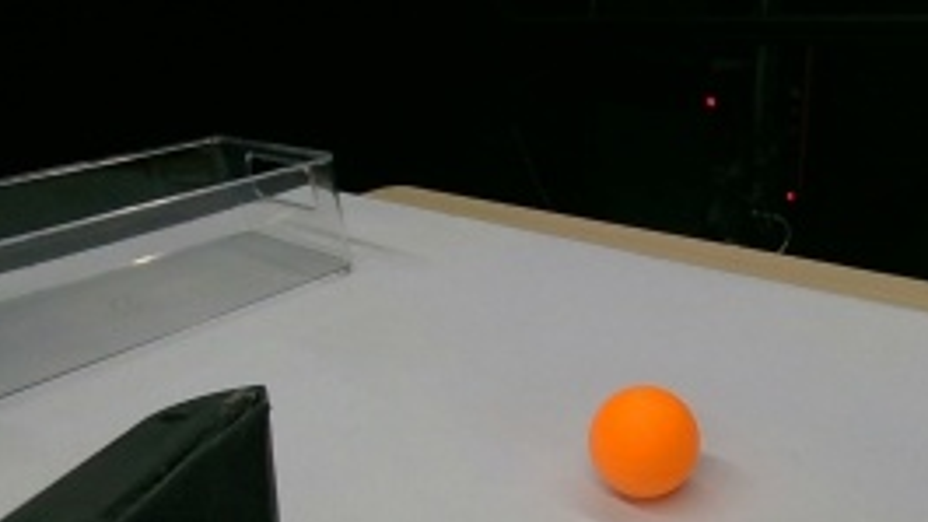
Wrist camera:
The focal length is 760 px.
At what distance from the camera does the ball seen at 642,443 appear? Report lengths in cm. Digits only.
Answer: 26.1
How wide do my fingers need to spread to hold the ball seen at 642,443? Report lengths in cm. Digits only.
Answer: 3.9
